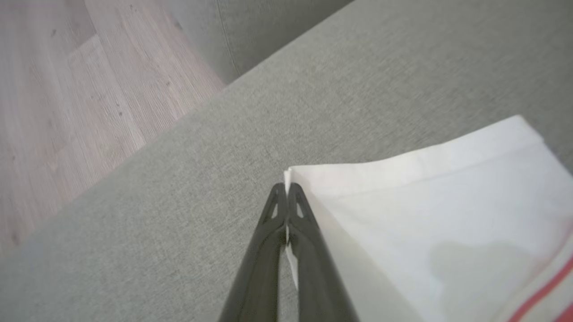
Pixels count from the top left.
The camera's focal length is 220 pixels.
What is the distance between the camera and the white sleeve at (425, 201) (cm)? Estimated at 10.9 centimetres.
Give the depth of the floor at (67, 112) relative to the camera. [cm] The camera is 64.2 centimetres from the floor at (67, 112).
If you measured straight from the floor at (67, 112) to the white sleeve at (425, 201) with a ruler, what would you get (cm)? Close to 93.4 centimetres.
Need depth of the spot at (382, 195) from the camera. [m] Close to 0.114 metres.
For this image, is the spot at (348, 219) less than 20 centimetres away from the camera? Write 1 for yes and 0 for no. 1
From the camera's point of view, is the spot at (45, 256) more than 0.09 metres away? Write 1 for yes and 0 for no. 1
